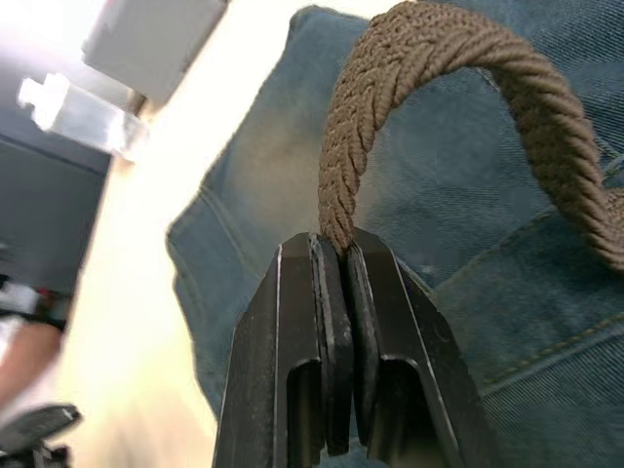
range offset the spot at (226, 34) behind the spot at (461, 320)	0.334 metres
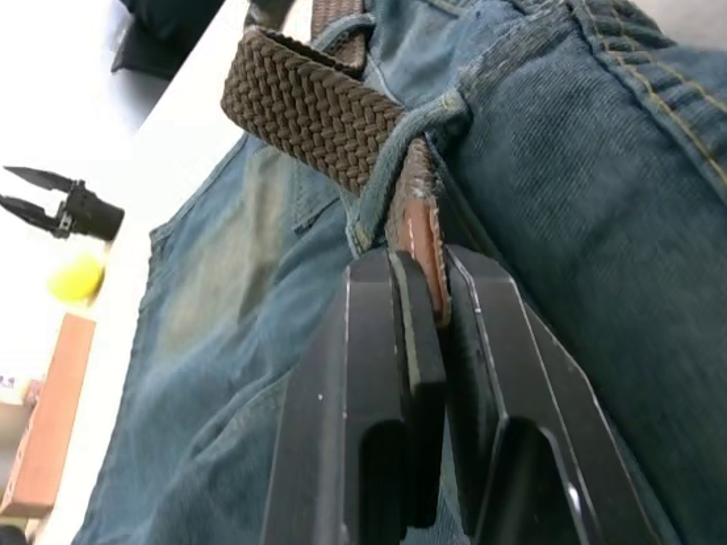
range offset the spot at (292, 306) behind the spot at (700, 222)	0.160 metres
